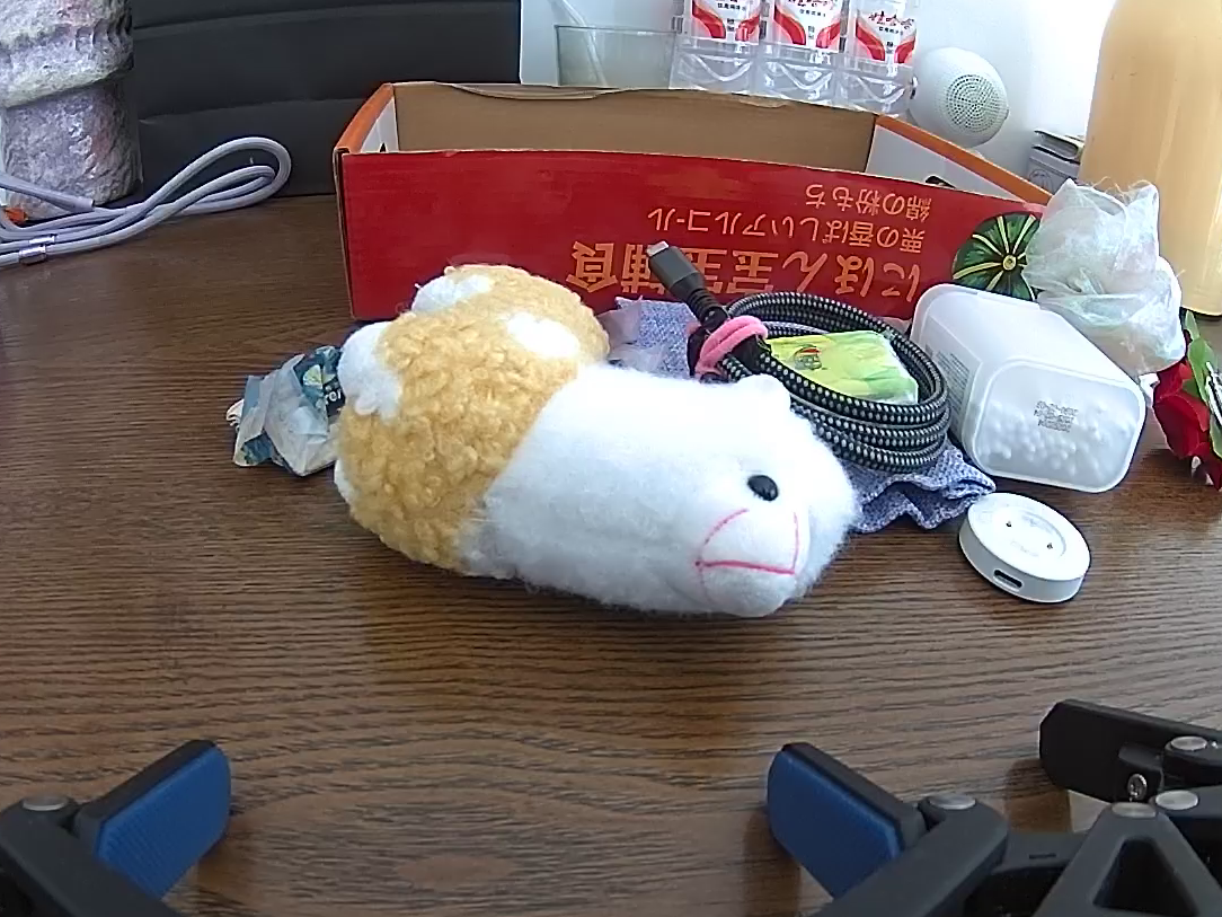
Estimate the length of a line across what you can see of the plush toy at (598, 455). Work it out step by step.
Real span ≈ 11.4 cm
Edges: (340, 373), (843, 534)
Span in the image = √((843 − 340)² + (534 − 373)²) = 528 px
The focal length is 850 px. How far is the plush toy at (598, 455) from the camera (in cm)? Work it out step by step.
Depth = focal length × real span / span in the image = 850 × 11.4 / 528 = 18.4 cm
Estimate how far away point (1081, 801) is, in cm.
14.6
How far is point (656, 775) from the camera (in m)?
0.159
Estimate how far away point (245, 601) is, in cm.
19.8
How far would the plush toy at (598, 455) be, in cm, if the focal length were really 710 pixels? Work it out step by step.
Depth = focal length × real span / span in the image = 710 × 11.4 / 528 = 15.3 cm
